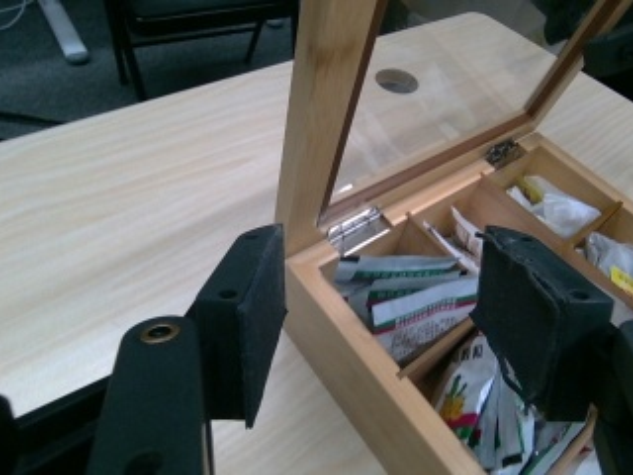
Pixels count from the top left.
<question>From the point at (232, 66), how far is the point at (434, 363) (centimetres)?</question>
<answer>148.5 centimetres</answer>
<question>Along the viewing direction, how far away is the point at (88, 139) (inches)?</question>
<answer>14.8 inches</answer>
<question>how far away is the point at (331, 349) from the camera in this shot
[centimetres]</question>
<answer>22.6 centimetres</answer>
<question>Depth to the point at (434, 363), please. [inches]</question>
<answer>9.1 inches</answer>
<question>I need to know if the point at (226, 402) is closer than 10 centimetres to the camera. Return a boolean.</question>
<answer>True</answer>
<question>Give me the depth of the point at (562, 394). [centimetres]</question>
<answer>7.4 centimetres</answer>
